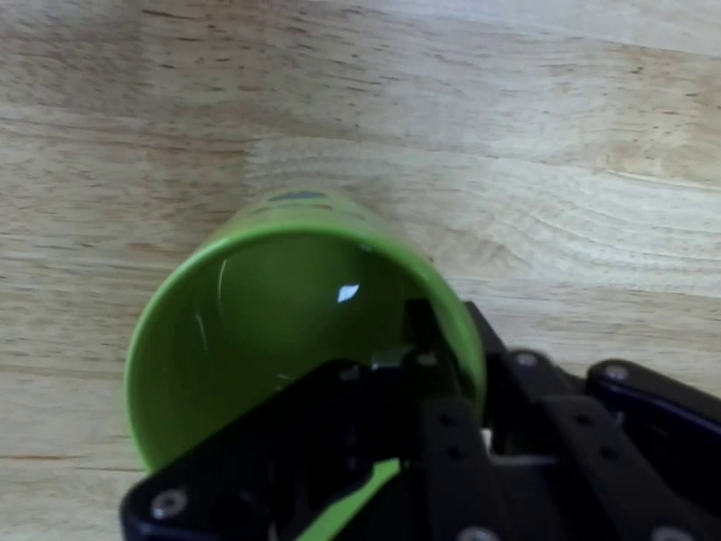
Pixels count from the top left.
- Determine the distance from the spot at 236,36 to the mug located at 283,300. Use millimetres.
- It comes to 104 millimetres.
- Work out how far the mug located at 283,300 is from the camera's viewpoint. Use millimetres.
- Its depth is about 221 millimetres.
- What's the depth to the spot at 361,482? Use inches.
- 4.8 inches from the camera.
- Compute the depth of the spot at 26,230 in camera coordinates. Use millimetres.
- Somewhere near 218 millimetres.
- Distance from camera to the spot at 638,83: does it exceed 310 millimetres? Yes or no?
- No
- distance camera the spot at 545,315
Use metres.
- Roughly 0.250 metres.
